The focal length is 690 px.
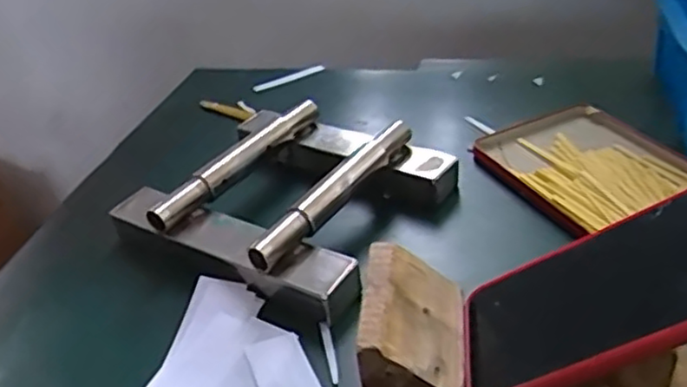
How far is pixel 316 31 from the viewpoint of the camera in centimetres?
127.7

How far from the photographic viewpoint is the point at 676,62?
526 millimetres

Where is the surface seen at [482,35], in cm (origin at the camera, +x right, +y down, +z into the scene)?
(21.8, -24.8, 107.9)

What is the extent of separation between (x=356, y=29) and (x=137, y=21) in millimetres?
434

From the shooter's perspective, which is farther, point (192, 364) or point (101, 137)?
point (101, 137)

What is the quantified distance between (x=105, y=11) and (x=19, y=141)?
364 millimetres

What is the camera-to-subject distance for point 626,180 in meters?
0.507

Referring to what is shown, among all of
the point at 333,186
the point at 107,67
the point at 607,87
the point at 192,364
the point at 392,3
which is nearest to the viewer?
the point at 192,364

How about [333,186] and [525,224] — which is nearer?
[333,186]

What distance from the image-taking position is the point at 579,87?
2.035ft

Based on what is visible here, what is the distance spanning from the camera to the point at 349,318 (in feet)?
1.436

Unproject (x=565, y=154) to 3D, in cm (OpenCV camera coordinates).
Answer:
(17.7, -3.1, 55.0)

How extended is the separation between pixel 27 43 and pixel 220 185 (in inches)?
44.56

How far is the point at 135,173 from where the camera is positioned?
635 mm

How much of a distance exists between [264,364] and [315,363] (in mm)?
30

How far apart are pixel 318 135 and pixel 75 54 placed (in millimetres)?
1029

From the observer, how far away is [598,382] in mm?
312

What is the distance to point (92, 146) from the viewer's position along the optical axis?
4.803 ft

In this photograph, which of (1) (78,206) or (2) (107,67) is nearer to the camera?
(1) (78,206)

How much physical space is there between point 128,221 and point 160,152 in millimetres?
175

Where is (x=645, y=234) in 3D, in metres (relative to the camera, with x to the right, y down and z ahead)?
(0.149, 0.020, 0.338)

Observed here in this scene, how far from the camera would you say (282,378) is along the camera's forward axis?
388 mm

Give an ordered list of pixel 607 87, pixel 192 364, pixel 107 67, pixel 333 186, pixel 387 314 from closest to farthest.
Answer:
pixel 387 314 < pixel 192 364 < pixel 333 186 < pixel 607 87 < pixel 107 67
